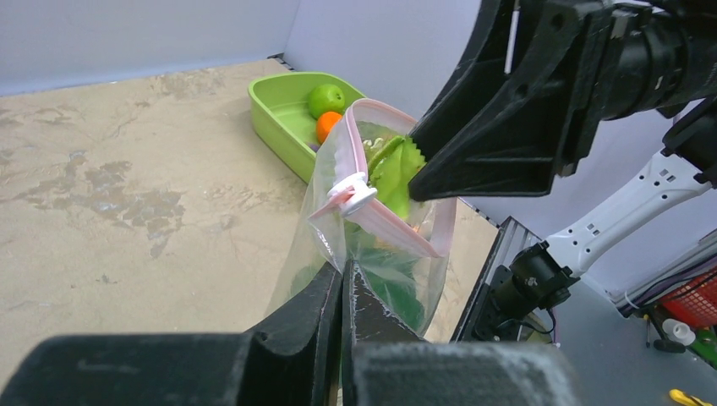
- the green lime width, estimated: 3.0 inches.
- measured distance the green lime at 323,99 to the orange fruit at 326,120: 2.7 inches.
